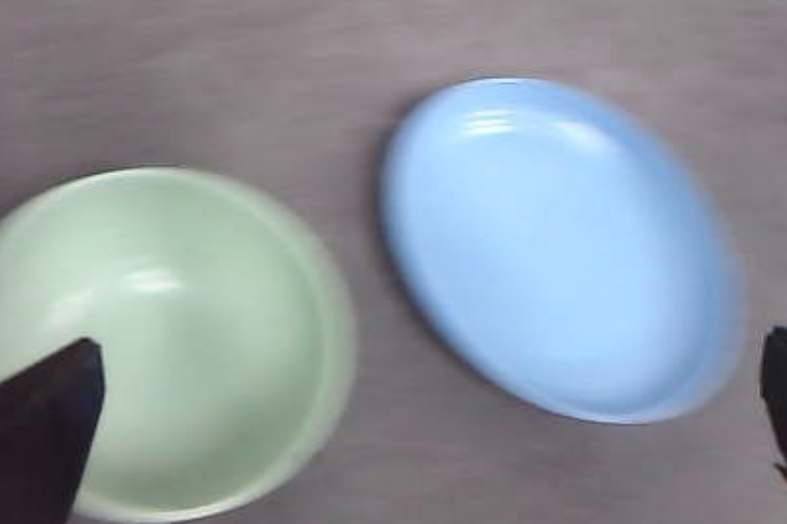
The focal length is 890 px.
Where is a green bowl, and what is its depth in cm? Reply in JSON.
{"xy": [210, 299], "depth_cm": 39.6}
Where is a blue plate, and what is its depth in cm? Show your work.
Location: (554, 242)
Edge pixels: (426, 100), (699, 401)
Size in pixels = √((699 − 426)² + (401 − 100)²) = 406 px
Physical size ≈ 21.1 cm
Distance = focal length × physical size ÷ size in pixels = 890 × 21.1 ÷ 406 = 46.3 cm
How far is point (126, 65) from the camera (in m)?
0.456
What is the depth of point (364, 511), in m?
0.381
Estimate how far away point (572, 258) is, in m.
0.493
